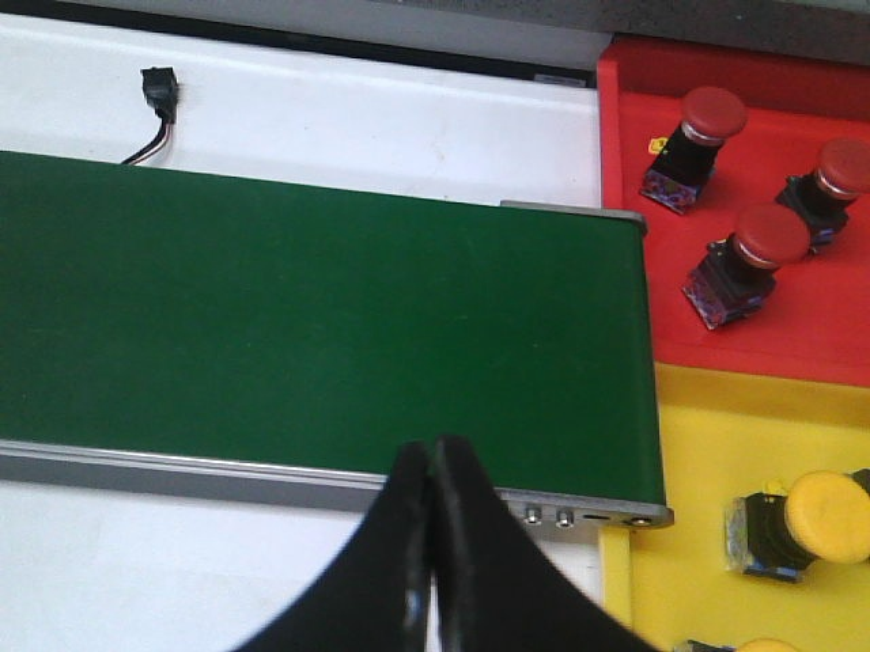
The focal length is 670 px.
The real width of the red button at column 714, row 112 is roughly 1.4 in.
